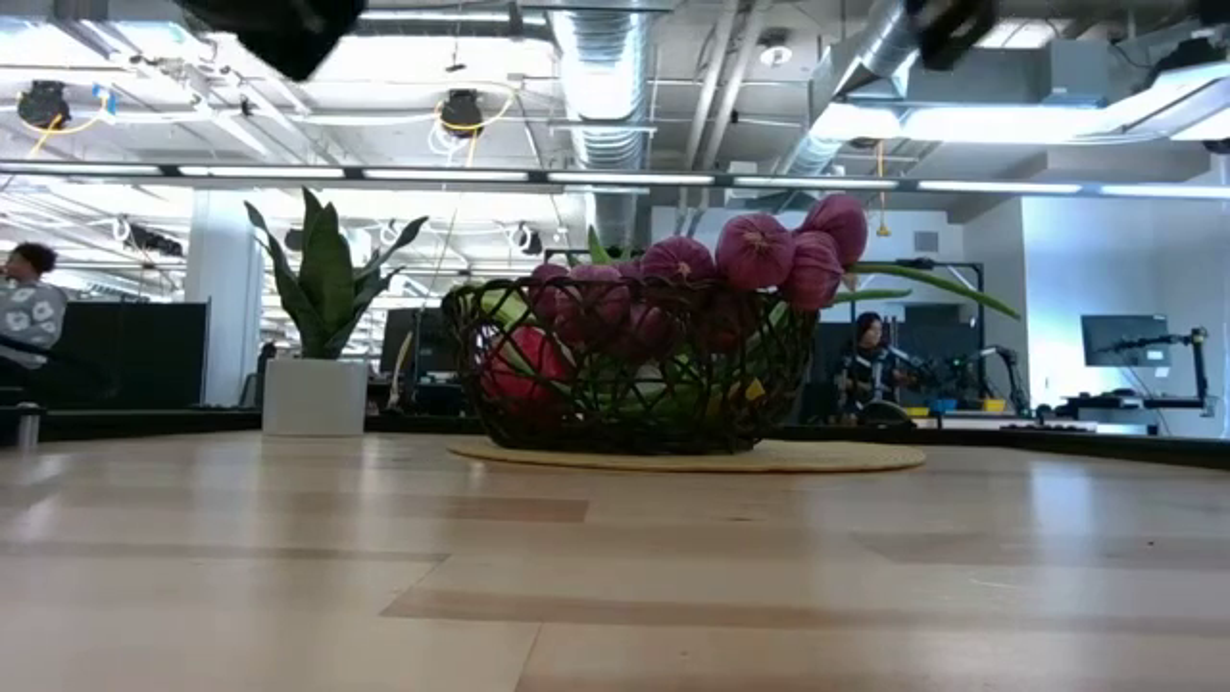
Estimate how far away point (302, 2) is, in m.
0.315
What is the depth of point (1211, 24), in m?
0.343
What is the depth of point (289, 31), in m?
0.333
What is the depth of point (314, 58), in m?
0.336
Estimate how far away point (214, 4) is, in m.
0.245
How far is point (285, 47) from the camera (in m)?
0.336
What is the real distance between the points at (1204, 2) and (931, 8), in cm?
15.6
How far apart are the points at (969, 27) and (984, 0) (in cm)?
1.9
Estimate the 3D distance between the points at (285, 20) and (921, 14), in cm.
30.2
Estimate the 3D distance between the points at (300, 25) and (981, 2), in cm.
34.8
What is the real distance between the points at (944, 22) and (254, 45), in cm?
35.1
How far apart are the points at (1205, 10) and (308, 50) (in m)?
0.485
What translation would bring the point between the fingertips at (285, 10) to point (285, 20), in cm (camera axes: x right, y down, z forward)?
-0.1, 0.3, 0.1
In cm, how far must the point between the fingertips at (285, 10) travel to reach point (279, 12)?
0.3
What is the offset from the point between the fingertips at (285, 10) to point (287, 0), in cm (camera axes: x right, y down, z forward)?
0.2, -0.2, -0.3
